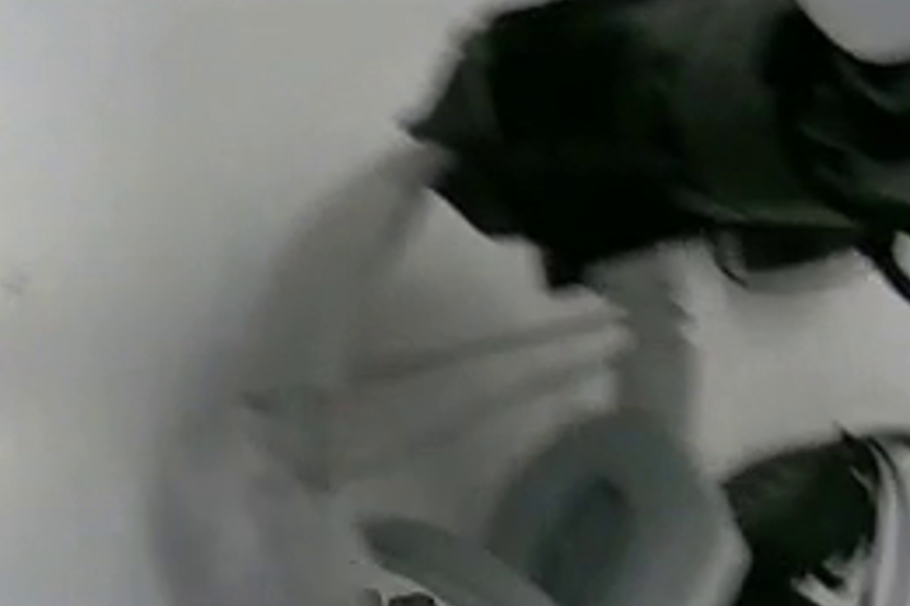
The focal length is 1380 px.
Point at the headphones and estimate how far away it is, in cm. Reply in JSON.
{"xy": [603, 558], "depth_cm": 48.0}
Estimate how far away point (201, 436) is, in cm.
50.9
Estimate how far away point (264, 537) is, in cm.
51.7
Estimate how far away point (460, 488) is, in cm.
55.7
